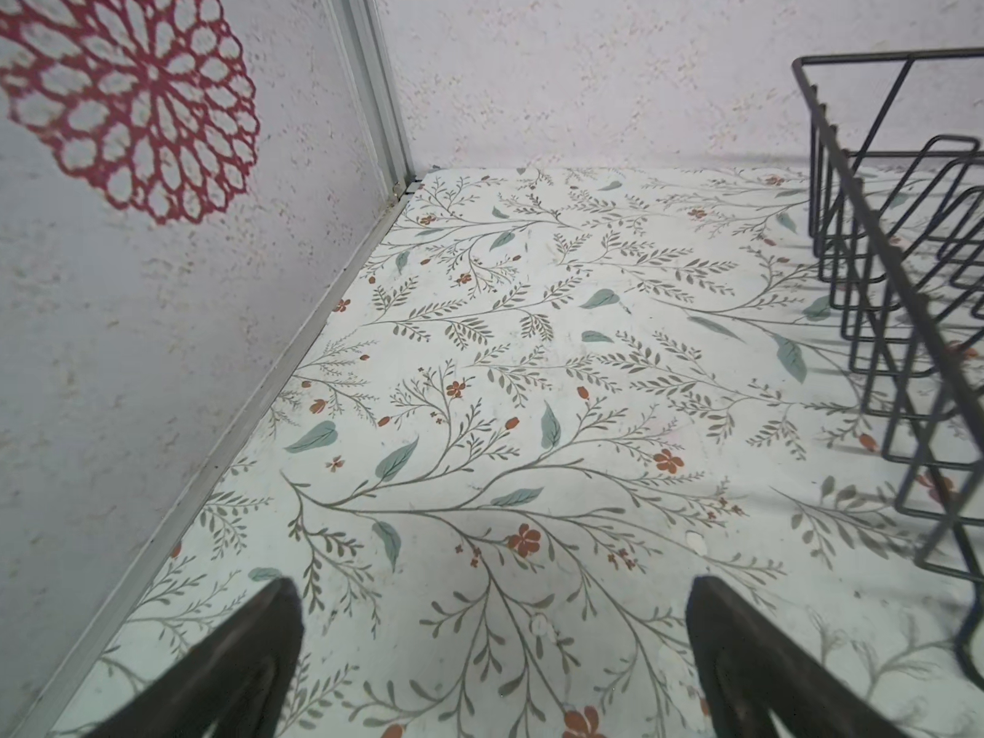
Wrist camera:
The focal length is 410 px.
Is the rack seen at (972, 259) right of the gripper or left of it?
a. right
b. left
a
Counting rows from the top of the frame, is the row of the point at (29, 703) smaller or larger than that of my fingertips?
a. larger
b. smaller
a
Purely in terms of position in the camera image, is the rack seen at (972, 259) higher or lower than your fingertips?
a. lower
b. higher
b
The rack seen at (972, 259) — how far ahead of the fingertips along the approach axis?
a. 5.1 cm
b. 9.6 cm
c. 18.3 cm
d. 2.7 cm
c
